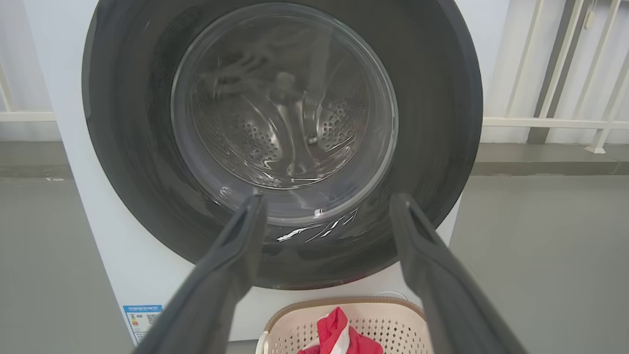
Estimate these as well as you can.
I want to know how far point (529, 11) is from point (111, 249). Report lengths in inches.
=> Straight line: 63.9 inches.
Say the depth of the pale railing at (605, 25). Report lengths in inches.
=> Estimated at 47.0 inches.
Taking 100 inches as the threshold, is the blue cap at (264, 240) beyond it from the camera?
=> This photo doesn't show any blue cap.
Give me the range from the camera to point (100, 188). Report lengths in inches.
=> Roughly 18.4 inches from the viewpoint.
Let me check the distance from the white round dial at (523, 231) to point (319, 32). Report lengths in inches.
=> The camera can't see the white round dial from here.
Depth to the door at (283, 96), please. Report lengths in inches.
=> 18.1 inches, roughly.
